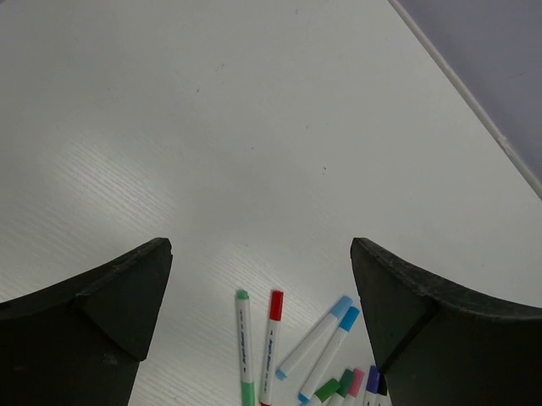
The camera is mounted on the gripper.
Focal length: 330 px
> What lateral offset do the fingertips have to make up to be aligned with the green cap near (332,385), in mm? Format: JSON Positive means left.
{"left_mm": -74}
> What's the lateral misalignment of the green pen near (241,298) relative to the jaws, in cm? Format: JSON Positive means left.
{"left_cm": 2.7}
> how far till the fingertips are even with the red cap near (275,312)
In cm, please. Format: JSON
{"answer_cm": 5.5}
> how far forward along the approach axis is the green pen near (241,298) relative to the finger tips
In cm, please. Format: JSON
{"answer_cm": 6.1}
